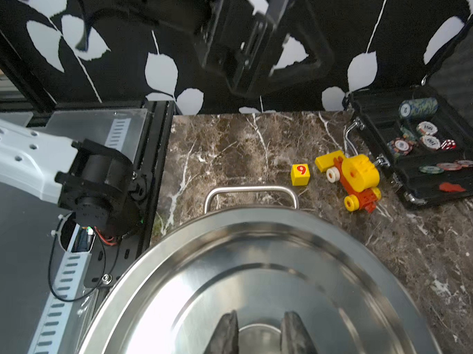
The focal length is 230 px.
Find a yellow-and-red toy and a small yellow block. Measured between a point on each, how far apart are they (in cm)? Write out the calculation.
Yellow-and-red toy: pixel (355, 172), depth ~ 39.8 cm
Small yellow block: pixel (325, 160), depth ~ 46.8 cm
Difference in the image plane ~ 4.0 cm
Depth difference = 46.8 - 39.8 = 7.0 cm
Distance = sqrt(difference in the image plane**2 + depth difference**2) = sqrt(4.0**2 + 7.0**2) = 8.1 cm
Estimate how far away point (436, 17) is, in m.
0.47
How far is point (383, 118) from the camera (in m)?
0.52
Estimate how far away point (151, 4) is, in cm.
14.0
